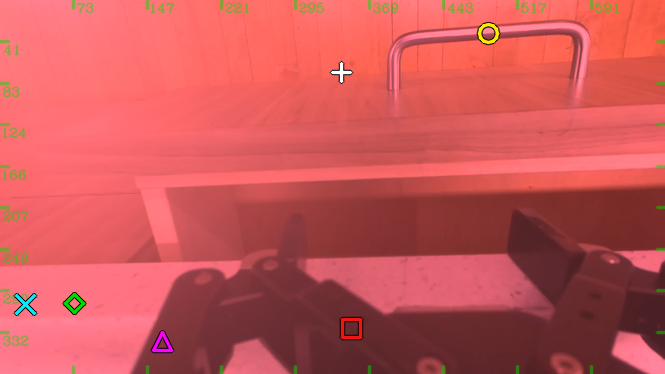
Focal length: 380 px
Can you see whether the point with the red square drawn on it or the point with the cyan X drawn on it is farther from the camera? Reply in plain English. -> Of the point with the red square drawn on it and the point with the cyan X drawn on it, the more distant from the viewpoint is the point with the cyan X drawn on it.
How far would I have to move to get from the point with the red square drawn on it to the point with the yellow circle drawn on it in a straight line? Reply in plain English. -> The segment joining the point with the red square drawn on it and the point with the yellow circle drawn on it has a length of 18.5 centimetres.
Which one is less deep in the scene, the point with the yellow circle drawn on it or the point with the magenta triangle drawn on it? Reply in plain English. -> Out of the point with the yellow circle drawn on it and the point with the magenta triangle drawn on it, closest to the camera is the point with the magenta triangle drawn on it.
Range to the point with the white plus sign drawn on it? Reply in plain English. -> Judging by eye, the point with the white plus sign drawn on it is 93.2 centimetres from the camera.
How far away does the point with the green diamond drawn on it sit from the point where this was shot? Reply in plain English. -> From the viewpoint of this photo, the point with the green diamond drawn on it is 15.1 centimetres away.
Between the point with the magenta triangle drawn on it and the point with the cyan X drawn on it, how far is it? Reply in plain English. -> The point with the cyan X drawn on it and the point with the magenta triangle drawn on it sit about 11.4 centimetres from each other.
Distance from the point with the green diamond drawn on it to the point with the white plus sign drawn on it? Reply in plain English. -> The segment joining the point with the white plus sign drawn on it and the point with the green diamond drawn on it has a length of 85.1 centimetres.
